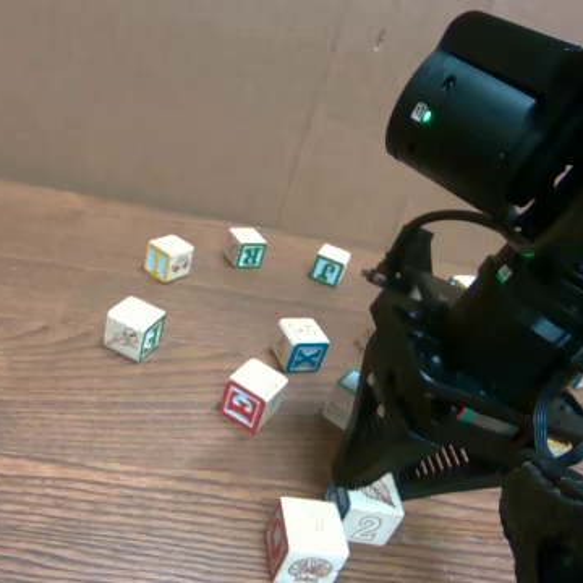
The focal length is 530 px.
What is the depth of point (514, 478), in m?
0.092
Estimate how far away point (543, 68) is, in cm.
19.6
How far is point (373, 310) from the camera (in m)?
0.259
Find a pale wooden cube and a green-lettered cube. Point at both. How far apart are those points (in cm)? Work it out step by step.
Pale wooden cube: pixel (170, 251), depth ≈ 45.8 cm
Green-lettered cube: pixel (246, 243), depth ≈ 51.1 cm
Offset across the image ≈ 6.9 cm
Depth offset = 51.1 - 45.8 = 5.3 cm
Total distance = sqrt(offset across the image^2 + depth offset^2) = sqrt(6.9^2 + 5.3^2) = 8.7 cm
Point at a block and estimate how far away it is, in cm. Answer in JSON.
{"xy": [308, 549], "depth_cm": 24.2}
